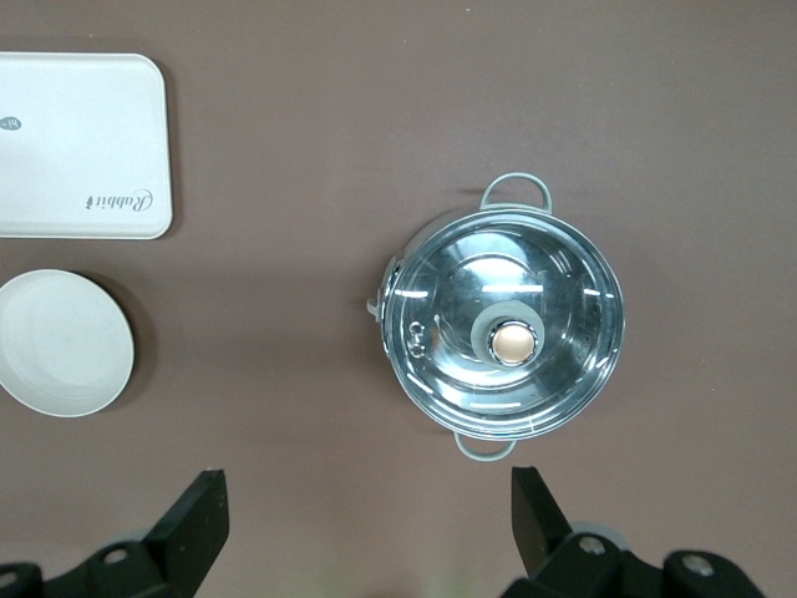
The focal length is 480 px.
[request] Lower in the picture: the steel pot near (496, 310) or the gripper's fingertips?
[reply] the gripper's fingertips
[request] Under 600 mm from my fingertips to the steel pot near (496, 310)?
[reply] yep
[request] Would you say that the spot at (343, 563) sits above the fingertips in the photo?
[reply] nope
